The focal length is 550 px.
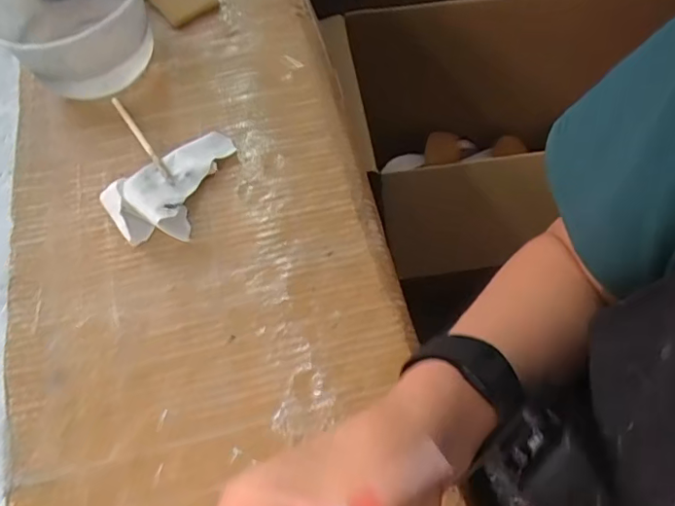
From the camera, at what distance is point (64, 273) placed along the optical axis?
0.393 m

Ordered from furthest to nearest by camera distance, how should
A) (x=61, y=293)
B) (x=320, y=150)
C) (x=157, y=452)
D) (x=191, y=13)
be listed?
1. (x=191, y=13)
2. (x=320, y=150)
3. (x=61, y=293)
4. (x=157, y=452)

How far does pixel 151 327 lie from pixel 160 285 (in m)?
0.031

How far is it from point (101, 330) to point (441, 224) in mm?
476

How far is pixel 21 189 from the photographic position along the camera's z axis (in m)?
0.428

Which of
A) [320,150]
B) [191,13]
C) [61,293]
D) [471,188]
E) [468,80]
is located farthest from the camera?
[468,80]

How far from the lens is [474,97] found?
1.148 metres

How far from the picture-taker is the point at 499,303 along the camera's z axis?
300mm

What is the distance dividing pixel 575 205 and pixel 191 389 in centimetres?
25.4

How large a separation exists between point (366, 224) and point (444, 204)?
33.2 cm

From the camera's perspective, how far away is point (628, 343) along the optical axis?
8.81 inches

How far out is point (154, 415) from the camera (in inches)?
13.66

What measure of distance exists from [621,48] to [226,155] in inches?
36.49

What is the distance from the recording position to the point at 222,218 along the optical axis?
0.412 metres

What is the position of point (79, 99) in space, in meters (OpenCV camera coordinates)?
(-0.220, -0.130, 0.471)

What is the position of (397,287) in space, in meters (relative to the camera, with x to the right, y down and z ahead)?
(0.043, 0.025, 0.394)

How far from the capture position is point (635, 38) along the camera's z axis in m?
1.017

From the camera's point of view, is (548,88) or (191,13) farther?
(548,88)

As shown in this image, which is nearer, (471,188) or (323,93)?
(323,93)

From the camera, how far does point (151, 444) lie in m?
0.339

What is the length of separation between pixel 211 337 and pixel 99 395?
0.078m

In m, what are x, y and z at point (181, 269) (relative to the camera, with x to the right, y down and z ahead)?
(-0.111, 0.011, 0.392)

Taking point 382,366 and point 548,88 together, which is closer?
point 382,366
